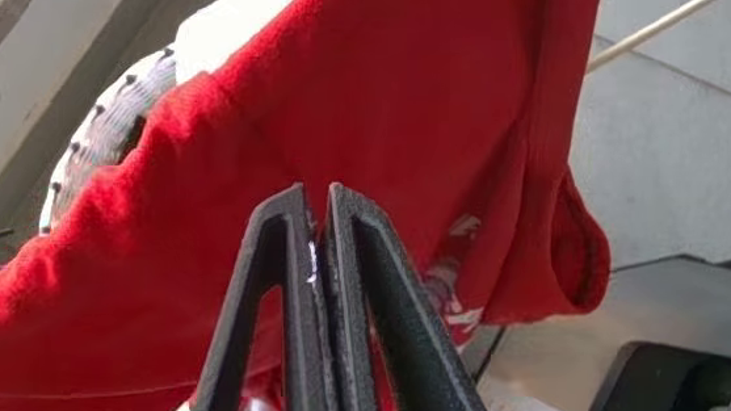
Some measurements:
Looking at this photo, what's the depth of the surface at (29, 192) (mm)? around 1083 mm
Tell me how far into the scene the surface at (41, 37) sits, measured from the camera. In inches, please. around 37 in
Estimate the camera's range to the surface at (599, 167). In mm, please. around 1062 mm
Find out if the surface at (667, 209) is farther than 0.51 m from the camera yes
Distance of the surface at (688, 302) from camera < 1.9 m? yes
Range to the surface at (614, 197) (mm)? around 1050 mm
